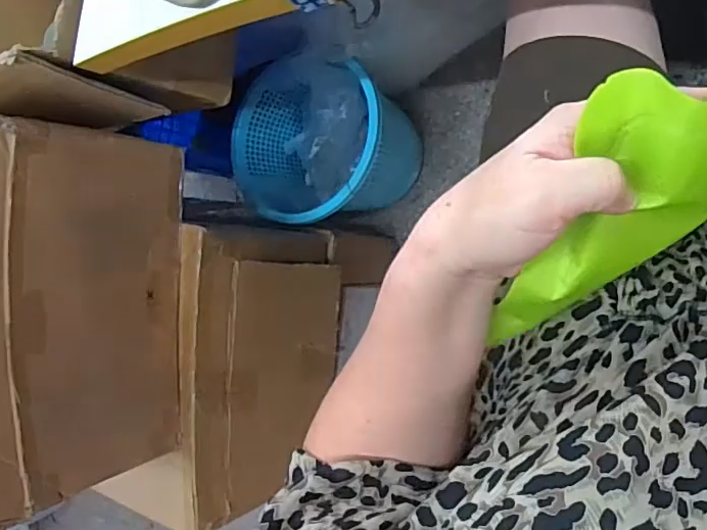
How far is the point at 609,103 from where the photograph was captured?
0.725ft

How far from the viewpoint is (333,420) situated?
0.36 m

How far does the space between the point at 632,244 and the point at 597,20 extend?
29.8 centimetres

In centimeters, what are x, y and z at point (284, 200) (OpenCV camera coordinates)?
(-12.9, -11.5, 113.3)

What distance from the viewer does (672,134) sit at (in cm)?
21.1

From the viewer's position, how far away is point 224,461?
78.5 centimetres

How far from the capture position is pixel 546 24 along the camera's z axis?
1.600 feet

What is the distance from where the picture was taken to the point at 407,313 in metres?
0.29

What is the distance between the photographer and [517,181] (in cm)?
22.5

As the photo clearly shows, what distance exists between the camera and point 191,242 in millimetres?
736

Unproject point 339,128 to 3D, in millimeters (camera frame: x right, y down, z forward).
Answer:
(-29, -222, 1022)

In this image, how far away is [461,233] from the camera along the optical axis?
254 millimetres

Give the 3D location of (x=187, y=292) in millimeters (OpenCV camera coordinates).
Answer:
(-204, 30, 746)
